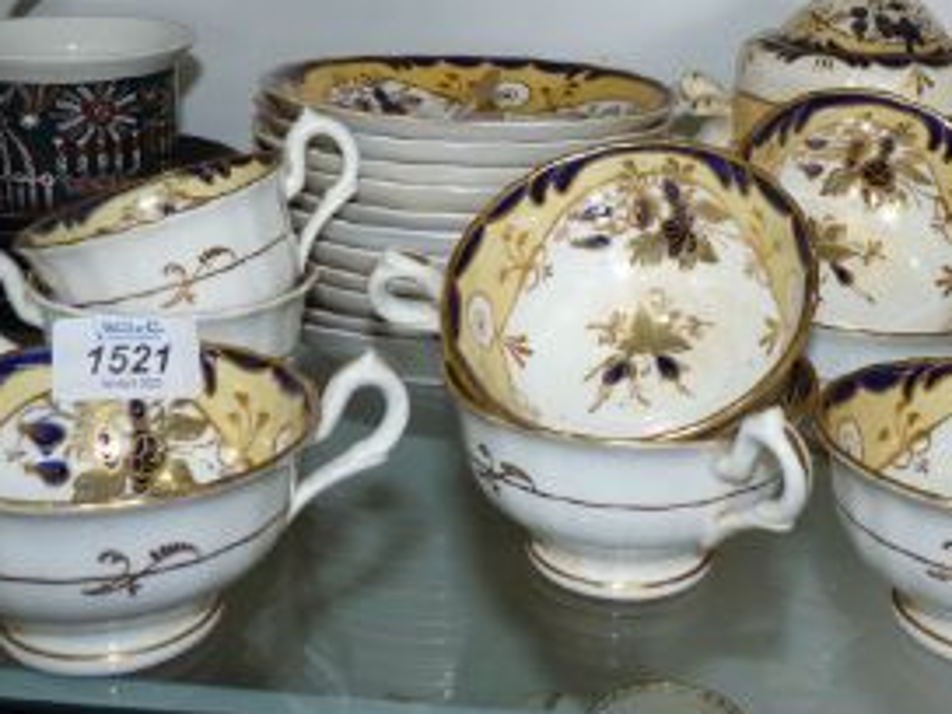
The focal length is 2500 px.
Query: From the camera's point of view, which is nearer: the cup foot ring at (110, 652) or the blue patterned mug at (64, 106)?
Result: the cup foot ring
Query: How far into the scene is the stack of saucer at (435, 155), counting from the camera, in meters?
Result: 0.770 m
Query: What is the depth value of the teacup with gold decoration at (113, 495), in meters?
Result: 0.702 m
